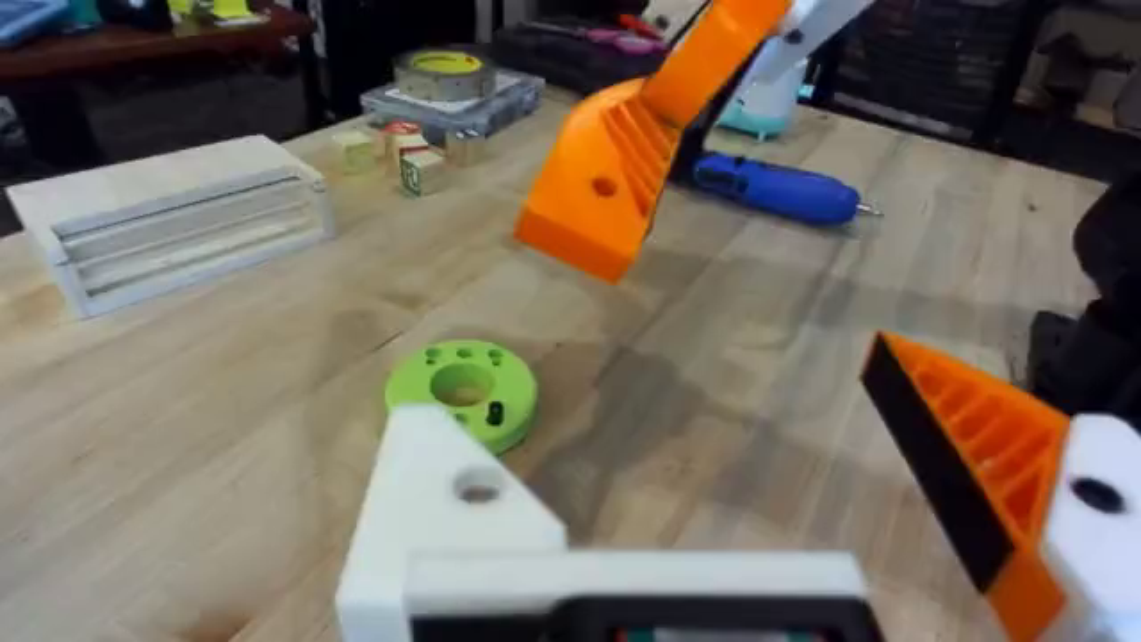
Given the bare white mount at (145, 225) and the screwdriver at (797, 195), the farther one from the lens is the screwdriver.
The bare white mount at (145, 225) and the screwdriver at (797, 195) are 535 mm apart.
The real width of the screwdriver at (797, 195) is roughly 42 mm.
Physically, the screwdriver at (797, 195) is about 196 mm in length.
